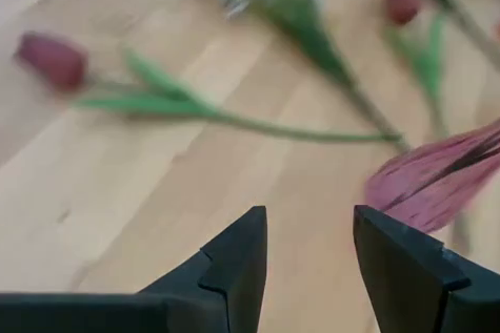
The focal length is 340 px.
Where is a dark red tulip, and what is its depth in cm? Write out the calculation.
Position in the image: (57, 59)
Edge pixels: (42, 77), (65, 40)
Size in the image = √((65 - 42)² + (77 - 40)²) = 44 px
Real size ≈ 3.4 cm
Depth = focal length × real size / size in the image = 340 × 3.4 / 44 = 26.3 cm
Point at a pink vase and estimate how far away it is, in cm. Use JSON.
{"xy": [398, 174], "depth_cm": 29.7}
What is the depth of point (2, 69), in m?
0.270
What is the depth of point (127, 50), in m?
0.308
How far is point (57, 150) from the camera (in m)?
0.254
